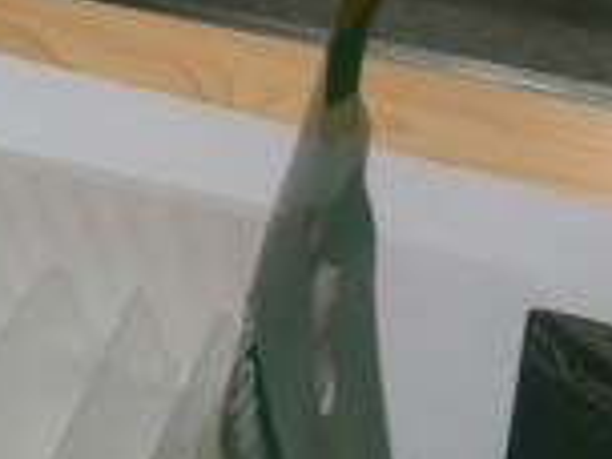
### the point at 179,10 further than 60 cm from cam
yes

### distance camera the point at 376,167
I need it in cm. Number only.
32.8

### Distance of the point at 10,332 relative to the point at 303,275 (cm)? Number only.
15.5

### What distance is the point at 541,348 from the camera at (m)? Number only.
0.096

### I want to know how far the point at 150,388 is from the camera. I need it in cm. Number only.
23.5

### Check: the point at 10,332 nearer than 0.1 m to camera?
no

